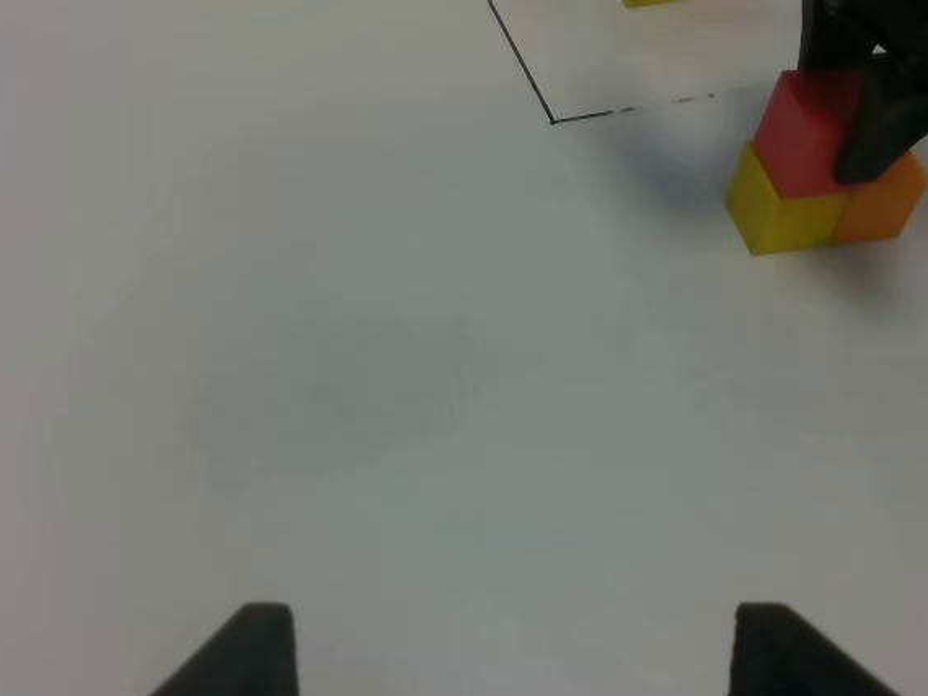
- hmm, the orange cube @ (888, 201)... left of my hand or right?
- Right.
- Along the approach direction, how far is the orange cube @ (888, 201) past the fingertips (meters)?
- 0.355 m.
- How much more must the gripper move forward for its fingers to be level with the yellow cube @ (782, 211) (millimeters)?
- 349 mm.
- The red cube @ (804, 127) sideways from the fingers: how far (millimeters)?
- Right 131 mm.
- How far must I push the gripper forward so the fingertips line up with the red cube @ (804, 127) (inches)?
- 13.2 in.
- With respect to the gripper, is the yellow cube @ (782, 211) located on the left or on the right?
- Right.
